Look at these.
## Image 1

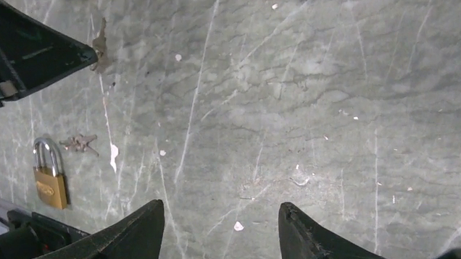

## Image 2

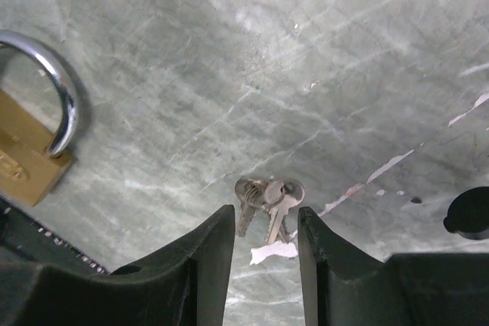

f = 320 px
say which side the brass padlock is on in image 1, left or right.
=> Left
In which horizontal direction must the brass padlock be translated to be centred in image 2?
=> Right
